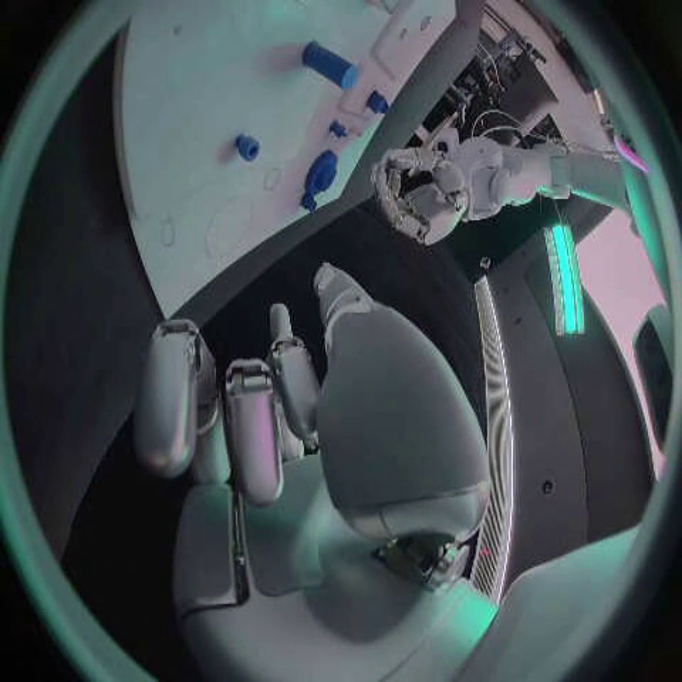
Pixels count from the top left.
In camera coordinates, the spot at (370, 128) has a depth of 25 cm.
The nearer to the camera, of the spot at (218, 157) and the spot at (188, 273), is the spot at (218, 157).
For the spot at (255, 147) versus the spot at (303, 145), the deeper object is the spot at (303, 145).
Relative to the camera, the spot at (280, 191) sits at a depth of 20 cm.
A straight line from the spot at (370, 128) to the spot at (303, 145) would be 18 cm long.
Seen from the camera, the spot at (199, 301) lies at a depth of 22 cm.
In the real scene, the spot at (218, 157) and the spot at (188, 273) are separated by 10 cm, point to point.
